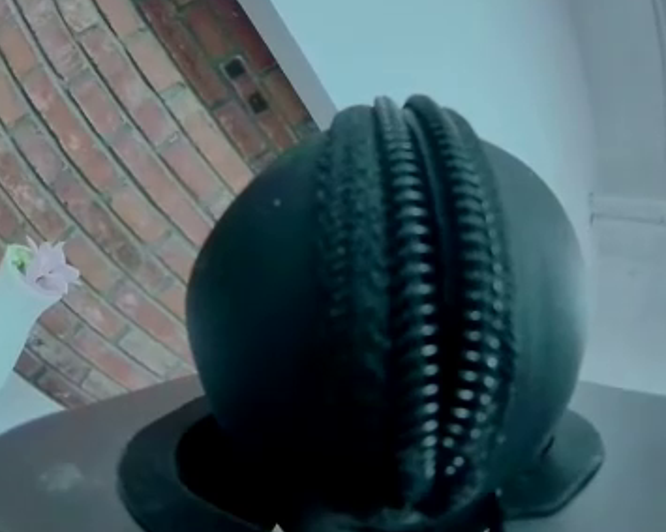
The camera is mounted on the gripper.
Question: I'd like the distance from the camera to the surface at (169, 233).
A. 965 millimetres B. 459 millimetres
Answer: B.

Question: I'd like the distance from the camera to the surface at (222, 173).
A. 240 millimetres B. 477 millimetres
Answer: B.

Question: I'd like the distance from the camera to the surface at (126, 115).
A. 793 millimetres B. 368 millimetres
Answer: B.

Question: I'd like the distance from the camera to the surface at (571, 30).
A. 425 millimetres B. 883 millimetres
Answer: B.

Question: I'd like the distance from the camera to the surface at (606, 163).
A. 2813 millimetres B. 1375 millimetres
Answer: B.

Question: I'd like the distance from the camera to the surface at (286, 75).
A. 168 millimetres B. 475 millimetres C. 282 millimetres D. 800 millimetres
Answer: B.

